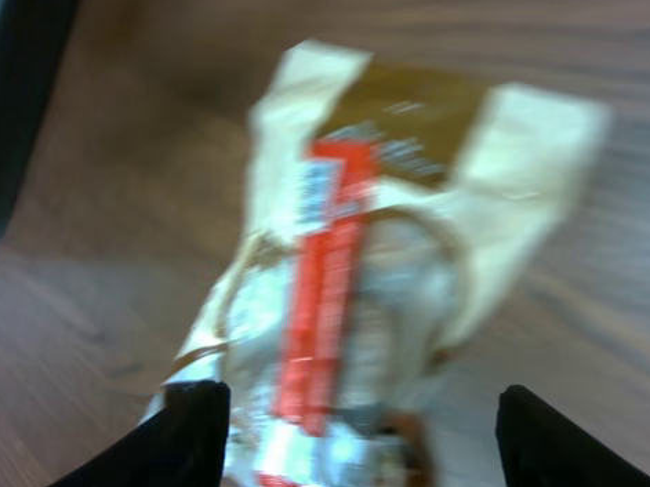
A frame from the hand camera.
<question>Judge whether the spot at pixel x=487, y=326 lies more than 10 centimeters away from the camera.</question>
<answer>Yes</answer>
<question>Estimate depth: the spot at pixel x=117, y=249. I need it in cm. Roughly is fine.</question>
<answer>31 centimeters</answer>
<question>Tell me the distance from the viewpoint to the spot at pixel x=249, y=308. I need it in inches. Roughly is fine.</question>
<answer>9 inches</answer>
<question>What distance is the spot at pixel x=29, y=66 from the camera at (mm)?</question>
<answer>330 millimeters</answer>
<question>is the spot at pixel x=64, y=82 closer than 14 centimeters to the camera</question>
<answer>No</answer>
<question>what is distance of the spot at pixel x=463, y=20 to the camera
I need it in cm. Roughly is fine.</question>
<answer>20 centimeters</answer>
